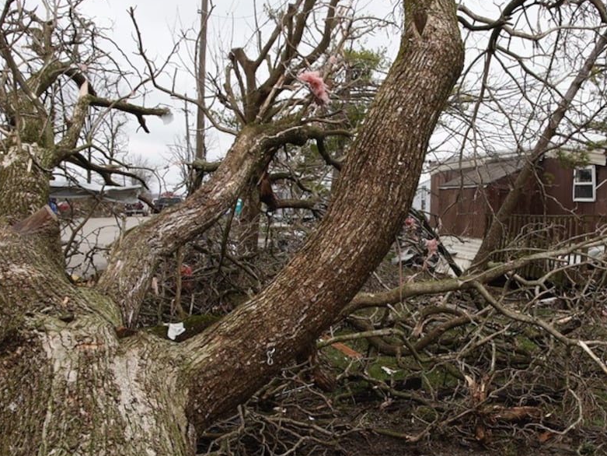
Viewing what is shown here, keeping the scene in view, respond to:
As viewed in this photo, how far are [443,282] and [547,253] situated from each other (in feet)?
2.64

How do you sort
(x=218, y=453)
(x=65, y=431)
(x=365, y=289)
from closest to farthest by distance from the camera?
(x=65, y=431)
(x=218, y=453)
(x=365, y=289)

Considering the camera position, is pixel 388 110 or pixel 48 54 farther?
pixel 48 54

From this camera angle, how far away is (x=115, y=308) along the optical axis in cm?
370

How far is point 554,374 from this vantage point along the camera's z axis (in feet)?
16.1

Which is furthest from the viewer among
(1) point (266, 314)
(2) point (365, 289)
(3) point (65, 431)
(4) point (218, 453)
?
(2) point (365, 289)

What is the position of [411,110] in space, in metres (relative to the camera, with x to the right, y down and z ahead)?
(0.60, -0.64, 3.66)

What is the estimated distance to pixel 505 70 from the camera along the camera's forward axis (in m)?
6.35

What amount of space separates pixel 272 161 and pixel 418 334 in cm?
217

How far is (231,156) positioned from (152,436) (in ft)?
9.10

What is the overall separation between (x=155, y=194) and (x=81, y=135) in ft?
3.49

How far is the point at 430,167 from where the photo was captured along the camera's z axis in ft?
22.7

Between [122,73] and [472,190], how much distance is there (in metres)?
11.1

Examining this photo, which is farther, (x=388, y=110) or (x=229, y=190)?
(x=229, y=190)

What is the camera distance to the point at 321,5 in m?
6.42

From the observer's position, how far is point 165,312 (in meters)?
6.45

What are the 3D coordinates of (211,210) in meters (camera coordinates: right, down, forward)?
(-0.63, -0.12, 4.72)

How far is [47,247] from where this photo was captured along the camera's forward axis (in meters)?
4.35

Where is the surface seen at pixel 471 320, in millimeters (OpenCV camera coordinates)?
(1244, 688, 4783)

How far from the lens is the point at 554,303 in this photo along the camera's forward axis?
17.9 feet

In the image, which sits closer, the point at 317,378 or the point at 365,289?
the point at 317,378

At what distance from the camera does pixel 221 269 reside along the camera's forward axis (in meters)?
6.38

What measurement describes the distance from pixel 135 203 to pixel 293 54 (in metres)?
3.45
